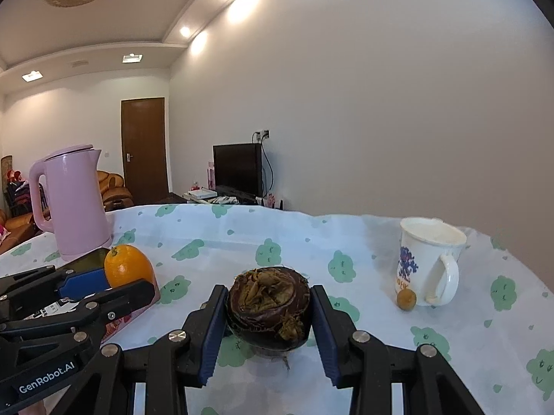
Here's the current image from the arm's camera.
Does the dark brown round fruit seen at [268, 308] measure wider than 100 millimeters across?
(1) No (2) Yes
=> (1)
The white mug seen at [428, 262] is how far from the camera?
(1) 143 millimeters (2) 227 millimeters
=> (2)
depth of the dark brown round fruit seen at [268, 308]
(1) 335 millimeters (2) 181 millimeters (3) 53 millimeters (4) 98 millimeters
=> (4)
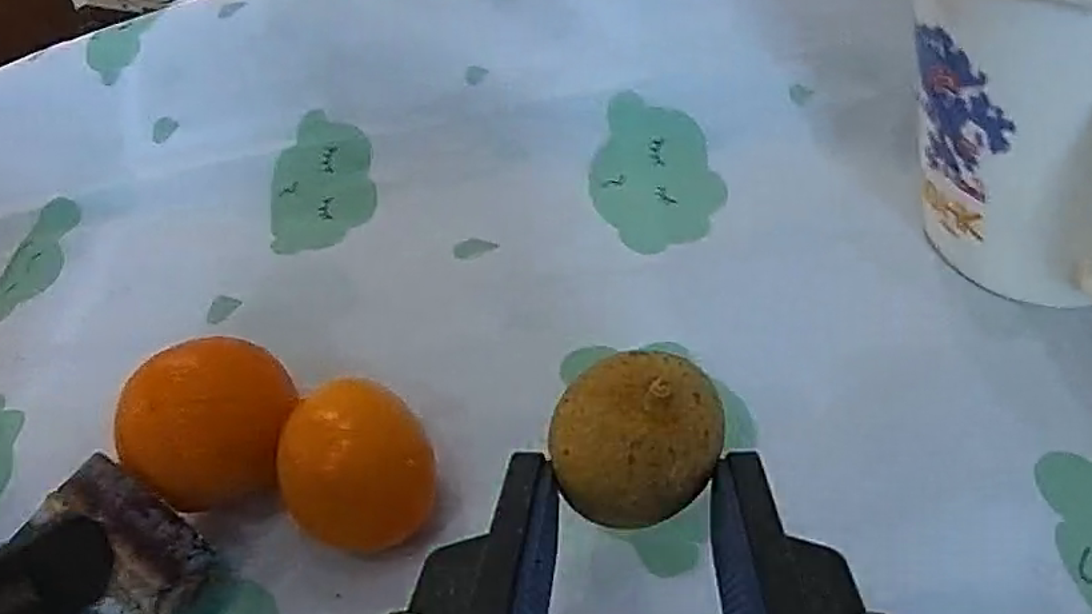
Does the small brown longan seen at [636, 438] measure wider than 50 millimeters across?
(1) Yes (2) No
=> (2)
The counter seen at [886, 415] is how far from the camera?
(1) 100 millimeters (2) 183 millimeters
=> (2)
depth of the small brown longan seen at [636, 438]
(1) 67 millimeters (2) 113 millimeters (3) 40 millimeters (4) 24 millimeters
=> (2)
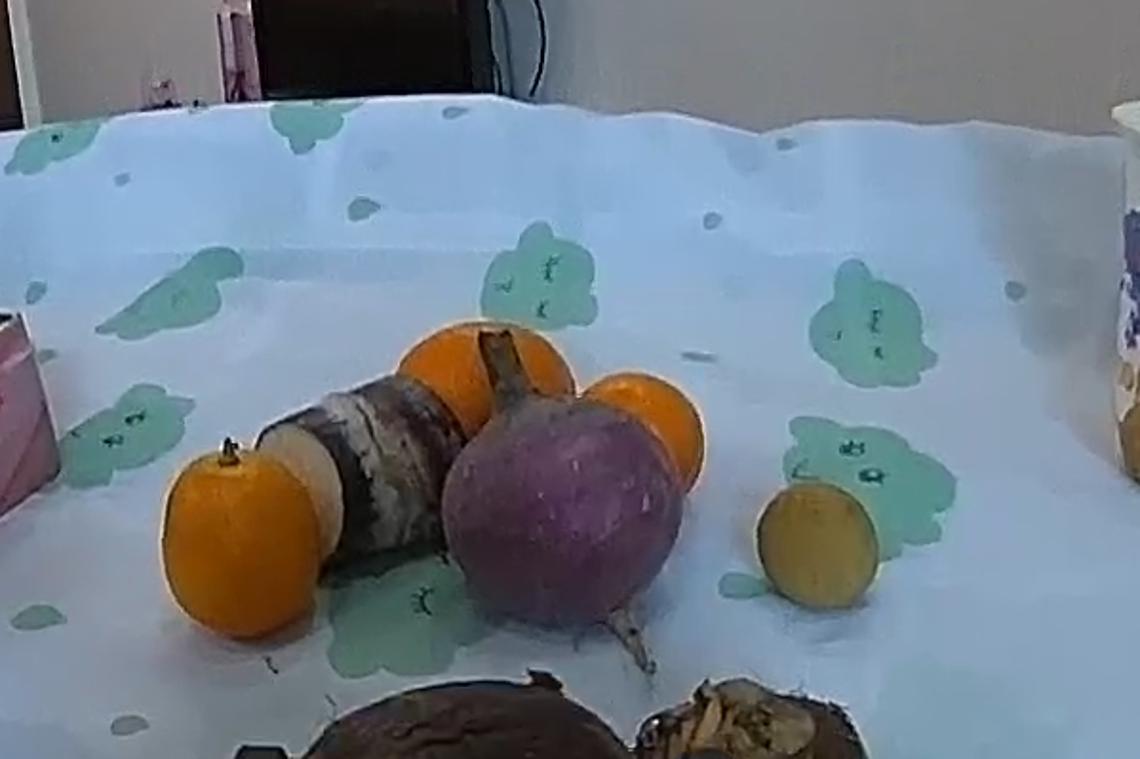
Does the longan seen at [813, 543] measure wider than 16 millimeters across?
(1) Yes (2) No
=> (1)
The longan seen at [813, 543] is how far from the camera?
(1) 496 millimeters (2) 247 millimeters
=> (2)
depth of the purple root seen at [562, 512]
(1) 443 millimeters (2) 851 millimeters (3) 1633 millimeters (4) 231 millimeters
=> (4)
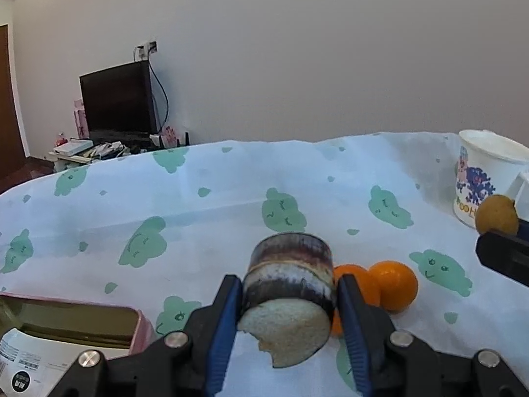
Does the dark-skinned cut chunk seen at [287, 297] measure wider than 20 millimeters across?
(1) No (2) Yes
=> (2)
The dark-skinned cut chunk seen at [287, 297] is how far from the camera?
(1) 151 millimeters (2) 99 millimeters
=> (2)
